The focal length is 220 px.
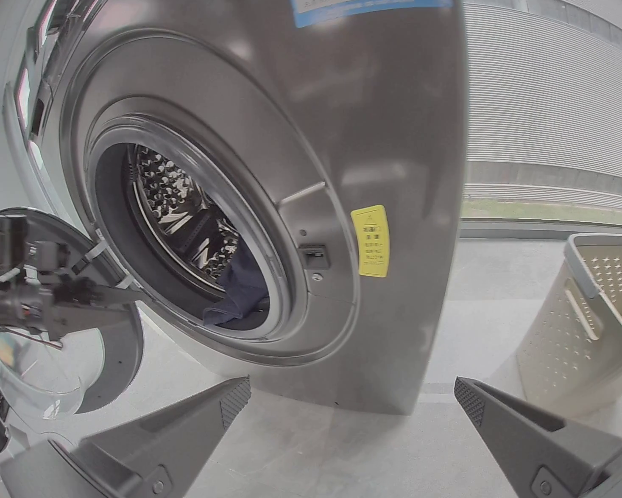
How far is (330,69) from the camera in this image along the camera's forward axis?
0.085 meters

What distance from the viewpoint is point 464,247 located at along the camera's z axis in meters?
0.765

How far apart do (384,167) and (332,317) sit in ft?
0.492

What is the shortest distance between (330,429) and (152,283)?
1.575 feet

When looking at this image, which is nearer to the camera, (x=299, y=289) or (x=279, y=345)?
(x=299, y=289)

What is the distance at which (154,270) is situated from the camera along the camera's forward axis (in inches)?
13.84

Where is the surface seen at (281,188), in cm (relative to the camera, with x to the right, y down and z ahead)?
(-2.0, -3.9, 14.3)

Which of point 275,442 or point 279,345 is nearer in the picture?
point 279,345

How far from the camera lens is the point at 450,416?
34.4cm

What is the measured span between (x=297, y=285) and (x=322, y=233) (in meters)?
0.066

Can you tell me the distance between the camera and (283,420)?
18.06 inches

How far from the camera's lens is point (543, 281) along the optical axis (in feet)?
1.660

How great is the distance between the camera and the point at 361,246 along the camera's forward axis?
140 mm

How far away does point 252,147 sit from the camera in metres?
0.131

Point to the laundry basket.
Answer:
(567, 342)

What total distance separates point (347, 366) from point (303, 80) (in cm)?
30.0

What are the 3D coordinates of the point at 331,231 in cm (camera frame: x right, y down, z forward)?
(1.4, -1.2, 14.6)
